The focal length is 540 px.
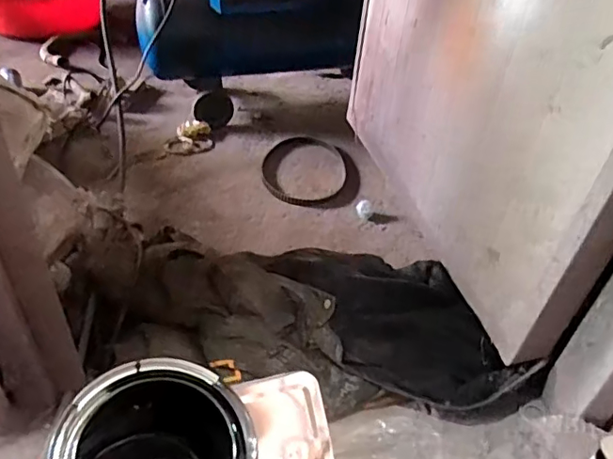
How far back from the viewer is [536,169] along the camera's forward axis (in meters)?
0.761

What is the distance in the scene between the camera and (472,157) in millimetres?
906

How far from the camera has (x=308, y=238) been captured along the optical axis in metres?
1.286

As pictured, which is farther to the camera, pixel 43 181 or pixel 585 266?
pixel 43 181

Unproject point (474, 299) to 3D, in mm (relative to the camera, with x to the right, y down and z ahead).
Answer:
(295, 123, 949)

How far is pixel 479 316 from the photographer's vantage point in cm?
93.0

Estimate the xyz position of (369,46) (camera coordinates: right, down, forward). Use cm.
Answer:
(14.4, -41.4, 122.4)

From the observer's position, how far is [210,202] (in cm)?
137.4

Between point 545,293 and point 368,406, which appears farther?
point 368,406

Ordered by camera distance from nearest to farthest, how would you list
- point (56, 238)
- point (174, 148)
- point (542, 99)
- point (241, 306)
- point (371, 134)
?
point (542, 99)
point (241, 306)
point (56, 238)
point (371, 134)
point (174, 148)

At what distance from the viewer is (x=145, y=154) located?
1533 millimetres

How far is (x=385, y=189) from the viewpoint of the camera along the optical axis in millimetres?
1441

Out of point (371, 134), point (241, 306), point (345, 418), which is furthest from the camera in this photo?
point (371, 134)

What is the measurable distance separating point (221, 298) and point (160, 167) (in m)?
0.665

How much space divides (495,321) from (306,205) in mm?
625

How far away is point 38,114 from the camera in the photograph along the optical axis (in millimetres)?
981

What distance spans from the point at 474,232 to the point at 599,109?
33.0 centimetres

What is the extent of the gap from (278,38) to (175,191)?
536mm

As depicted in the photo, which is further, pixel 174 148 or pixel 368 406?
pixel 174 148

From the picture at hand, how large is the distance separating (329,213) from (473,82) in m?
0.564

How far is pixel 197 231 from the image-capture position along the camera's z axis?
1.273m

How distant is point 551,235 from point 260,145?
3.322 ft

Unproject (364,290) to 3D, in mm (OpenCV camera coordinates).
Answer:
(101, 105, 940)
